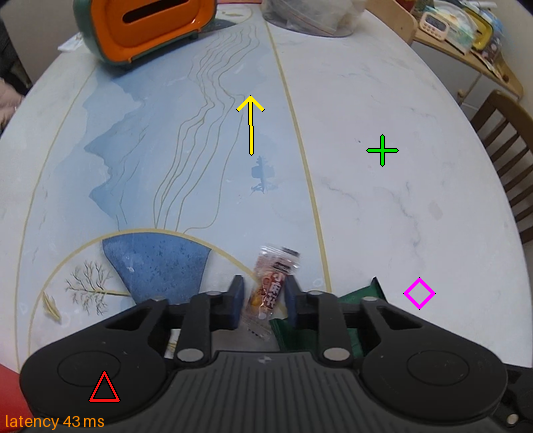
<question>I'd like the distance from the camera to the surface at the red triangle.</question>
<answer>Somewhere near 4 cm.</answer>
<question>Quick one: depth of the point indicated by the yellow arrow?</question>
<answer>Its depth is about 25 cm.</answer>
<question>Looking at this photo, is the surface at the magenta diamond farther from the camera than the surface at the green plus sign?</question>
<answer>No</answer>
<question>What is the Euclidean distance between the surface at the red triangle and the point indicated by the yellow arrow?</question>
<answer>About 27 cm.</answer>
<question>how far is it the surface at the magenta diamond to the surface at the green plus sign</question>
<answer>Best guess: 15 cm.</answer>
